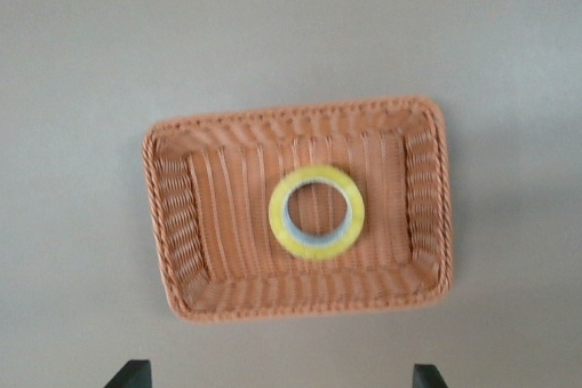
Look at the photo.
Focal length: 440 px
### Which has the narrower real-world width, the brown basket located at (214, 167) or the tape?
tape

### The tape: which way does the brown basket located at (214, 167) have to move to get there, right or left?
right

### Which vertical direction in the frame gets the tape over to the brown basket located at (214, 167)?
up

